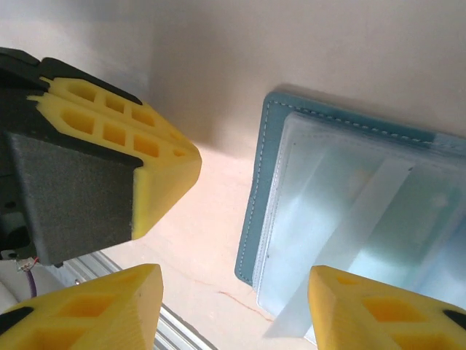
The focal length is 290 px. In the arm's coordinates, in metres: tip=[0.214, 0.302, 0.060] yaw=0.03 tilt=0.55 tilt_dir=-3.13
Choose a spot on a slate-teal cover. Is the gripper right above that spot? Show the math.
Slate-teal cover: pixel (254, 219)
Spot straight below the gripper: (284, 217)
Gap right in the image: about -0.017 m
Gap up in the image: about -0.009 m
Image right, in the arm's axes = (cos(yaw), sin(yaw)) = (cos(0.03), sin(0.03)) = (1.000, 0.030)
Image up, in the arm's axes = (-sin(yaw), cos(yaw)) = (-0.030, 1.000)
Move = gap right * image right + gap up * image up = -0.017 * (1.000, 0.030) + (-0.009) * (-0.030, 1.000) = (-0.017, -0.010) m
Goal = tip + move = (0.214, 0.302) + (-0.017, -0.010) = (0.197, 0.292) m
Length of the move = sqrt((-0.017)^2 + (-0.010)^2) = 0.01972 m
Lined up (within 0.02 m)? 0.01972 < 0.02, so yes
